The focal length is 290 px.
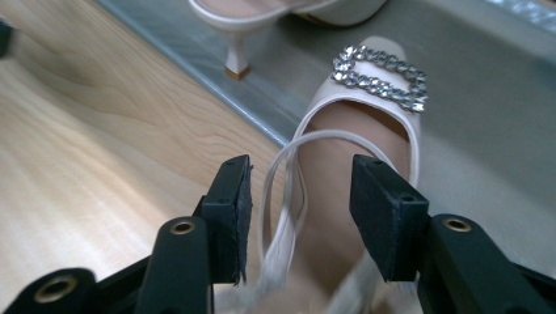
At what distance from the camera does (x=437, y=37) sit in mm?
251

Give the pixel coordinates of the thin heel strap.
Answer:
(279, 216)

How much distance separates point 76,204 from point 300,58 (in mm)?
200

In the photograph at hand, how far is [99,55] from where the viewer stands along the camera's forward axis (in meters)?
0.243

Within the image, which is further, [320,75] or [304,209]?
[320,75]

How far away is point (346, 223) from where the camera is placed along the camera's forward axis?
18.2cm

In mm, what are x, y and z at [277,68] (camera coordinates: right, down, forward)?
(0, -73, 236)

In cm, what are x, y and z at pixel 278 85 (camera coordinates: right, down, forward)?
(0.1, -5.7, 22.9)

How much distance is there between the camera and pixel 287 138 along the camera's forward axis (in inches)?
8.22

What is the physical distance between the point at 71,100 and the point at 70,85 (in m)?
0.015

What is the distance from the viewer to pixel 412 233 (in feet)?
0.236

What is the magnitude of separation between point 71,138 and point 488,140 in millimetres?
310

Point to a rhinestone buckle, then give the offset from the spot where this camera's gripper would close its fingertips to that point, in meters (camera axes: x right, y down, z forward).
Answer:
[382,73], offset (0.051, -0.054, 0.051)

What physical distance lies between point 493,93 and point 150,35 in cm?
29.0

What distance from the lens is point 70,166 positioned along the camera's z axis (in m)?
0.201

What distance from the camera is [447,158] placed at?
0.204m

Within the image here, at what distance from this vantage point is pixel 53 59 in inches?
9.48

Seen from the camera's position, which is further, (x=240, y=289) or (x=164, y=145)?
(x=164, y=145)
